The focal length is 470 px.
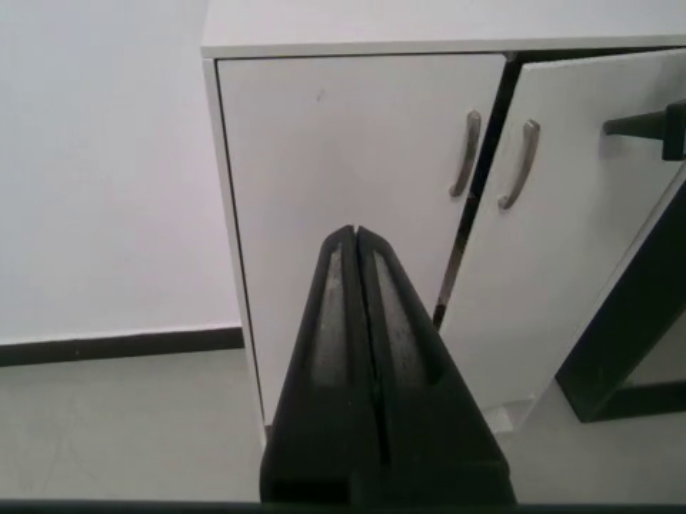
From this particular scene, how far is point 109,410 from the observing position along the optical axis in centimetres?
103.3

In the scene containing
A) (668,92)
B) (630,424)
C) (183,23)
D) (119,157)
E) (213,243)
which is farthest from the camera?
(630,424)

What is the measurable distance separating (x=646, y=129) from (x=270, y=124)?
363mm

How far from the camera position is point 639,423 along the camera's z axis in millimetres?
1137

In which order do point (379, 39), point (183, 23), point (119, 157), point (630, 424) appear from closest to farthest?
1. point (379, 39)
2. point (183, 23)
3. point (119, 157)
4. point (630, 424)

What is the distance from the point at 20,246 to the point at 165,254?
0.269m

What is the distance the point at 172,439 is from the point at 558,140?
37.01 inches

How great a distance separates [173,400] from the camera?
1.062 m

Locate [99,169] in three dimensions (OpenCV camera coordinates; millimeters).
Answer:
(-424, -153, 790)

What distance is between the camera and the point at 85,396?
1.050 m

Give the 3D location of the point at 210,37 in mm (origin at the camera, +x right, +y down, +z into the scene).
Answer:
(-115, -190, 400)

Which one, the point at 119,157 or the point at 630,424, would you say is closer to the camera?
the point at 119,157

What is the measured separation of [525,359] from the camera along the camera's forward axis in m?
0.859

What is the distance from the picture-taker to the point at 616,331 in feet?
3.160

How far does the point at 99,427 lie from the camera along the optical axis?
100.5cm

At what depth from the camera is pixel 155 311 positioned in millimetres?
1050

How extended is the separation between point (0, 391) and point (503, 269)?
112.7 cm

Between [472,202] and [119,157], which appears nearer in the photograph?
[472,202]

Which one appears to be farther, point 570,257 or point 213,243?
point 213,243

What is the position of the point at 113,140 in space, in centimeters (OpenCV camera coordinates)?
(-38.2, -19.4, 75.8)

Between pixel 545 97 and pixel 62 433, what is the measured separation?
1113mm

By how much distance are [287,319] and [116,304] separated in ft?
1.826

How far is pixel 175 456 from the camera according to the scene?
98.1cm
